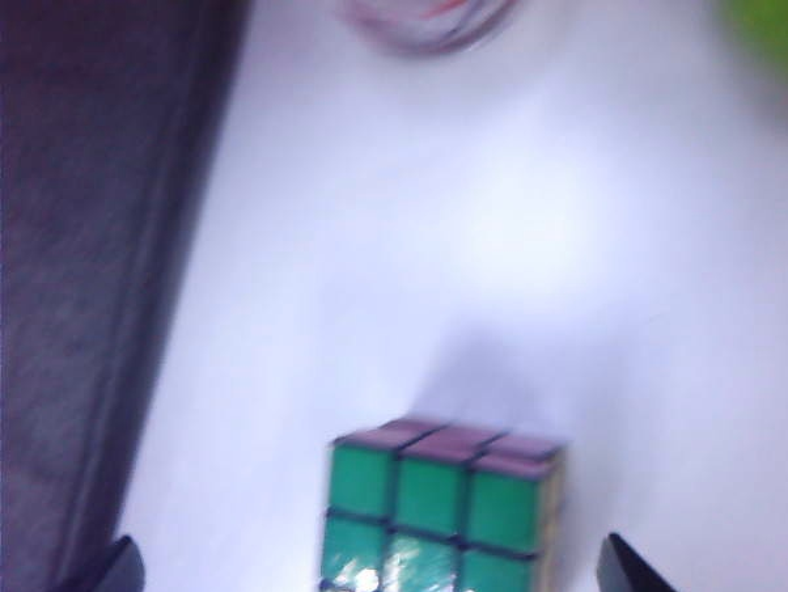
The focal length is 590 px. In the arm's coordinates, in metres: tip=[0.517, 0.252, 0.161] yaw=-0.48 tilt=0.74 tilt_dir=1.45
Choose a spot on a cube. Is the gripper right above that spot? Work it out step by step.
Cube: at (444, 531)
Going straight down, the gripper lands at: (464, 488)
Gap right in the image: about -0.006 m
Gap up in the image: about -0.011 m
Image right, in the arm's axes = (cos(yaw), sin(yaw)) = (cos(-0.48), sin(-0.48)) = (0.887, -0.462)
Image up, in the arm's axes = (-sin(yaw), cos(yaw)) = (0.462, 0.887)
Move = gap right * image right + gap up * image up = -0.006 * (0.887, -0.462) + (-0.011) * (0.462, 0.887) = (-0.010, -0.007) m
New position = tip + move = (0.517, 0.252) + (-0.010, -0.007) = (0.507, 0.245) m
Length of the move = sqrt((-0.010)^2 + (-0.007)^2) = 0.012 m
Lined up (within 0.02 m)? 0.012 < 0.02, so yes
